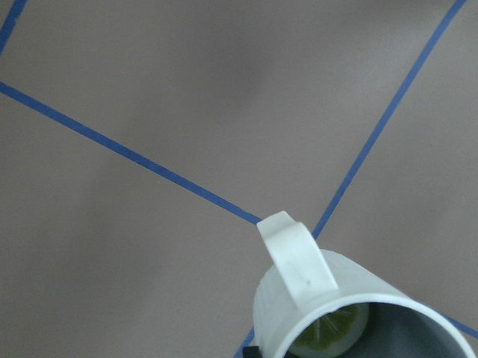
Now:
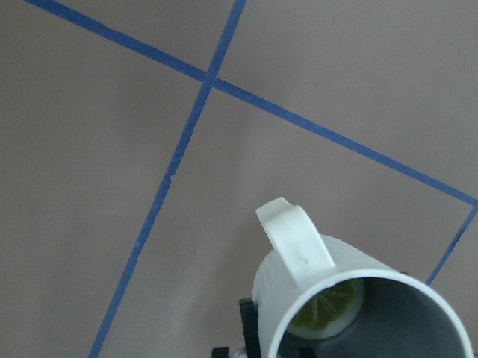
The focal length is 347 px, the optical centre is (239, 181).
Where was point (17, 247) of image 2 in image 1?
out of view
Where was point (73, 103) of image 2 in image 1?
[209, 259]
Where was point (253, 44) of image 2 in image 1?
[343, 225]
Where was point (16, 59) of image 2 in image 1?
[178, 228]
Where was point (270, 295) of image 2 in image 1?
moved
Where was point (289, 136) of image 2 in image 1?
hidden
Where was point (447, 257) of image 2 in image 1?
out of view
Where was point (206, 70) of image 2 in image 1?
hidden
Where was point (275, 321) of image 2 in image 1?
moved
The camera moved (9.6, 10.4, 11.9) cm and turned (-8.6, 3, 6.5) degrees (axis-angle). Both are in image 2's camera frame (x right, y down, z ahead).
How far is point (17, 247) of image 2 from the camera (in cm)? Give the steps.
Match in image 1: out of view, so can't triangulate
Depth ≈ 33.7 cm
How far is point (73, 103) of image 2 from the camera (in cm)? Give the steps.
Match in image 1: (209, 259)
Lens distortion: small
With the camera's turn undone = (209, 259) rotated by (8.6, -3, -6.5) degrees = (197, 210)
Shift in x = 197 - 73 = 124 px
Pixels from centre = 197 - 239 = -42 px
Depth = (focal length * move right - pixels from centre * move ahead) / shift = (347 * 9.6 - (-42) * 11.9) / 124 = (3331.2 - (-499.8)) / 124 = 3831 / 124 = 30.9 cm
